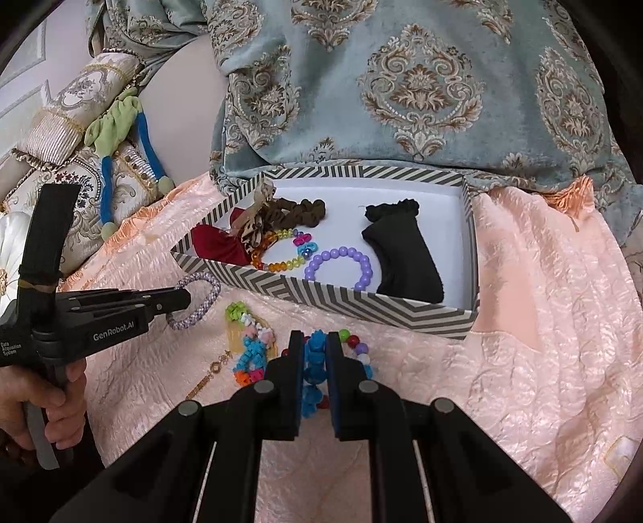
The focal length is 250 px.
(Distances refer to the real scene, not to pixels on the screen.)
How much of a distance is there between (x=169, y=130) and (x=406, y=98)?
735 millimetres

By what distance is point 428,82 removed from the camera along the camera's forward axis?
10.66 inches

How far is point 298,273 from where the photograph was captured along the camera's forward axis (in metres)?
0.245

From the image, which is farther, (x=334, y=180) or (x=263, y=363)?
(x=334, y=180)

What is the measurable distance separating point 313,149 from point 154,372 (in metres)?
0.427

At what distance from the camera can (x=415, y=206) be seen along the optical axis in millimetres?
233

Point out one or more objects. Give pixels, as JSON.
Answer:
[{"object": "bright blue beaded bracelet", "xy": [315, 353]}]

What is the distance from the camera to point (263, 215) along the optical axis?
0.288 metres

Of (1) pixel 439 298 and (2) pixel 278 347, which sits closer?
(1) pixel 439 298

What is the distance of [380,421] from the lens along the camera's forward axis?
0.059 meters

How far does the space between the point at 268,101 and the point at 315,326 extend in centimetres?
48.0

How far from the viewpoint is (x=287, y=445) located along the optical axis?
0.411 ft

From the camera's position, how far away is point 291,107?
1.288 ft

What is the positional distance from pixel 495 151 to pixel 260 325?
1.333 feet

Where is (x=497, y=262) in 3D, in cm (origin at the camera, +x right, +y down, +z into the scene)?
(17.6, -1.2, 18.3)

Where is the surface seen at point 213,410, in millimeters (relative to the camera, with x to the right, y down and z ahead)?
(-32, 45, 67)

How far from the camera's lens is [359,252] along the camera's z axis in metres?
0.239

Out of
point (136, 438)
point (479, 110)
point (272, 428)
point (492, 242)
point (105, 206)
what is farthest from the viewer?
point (105, 206)
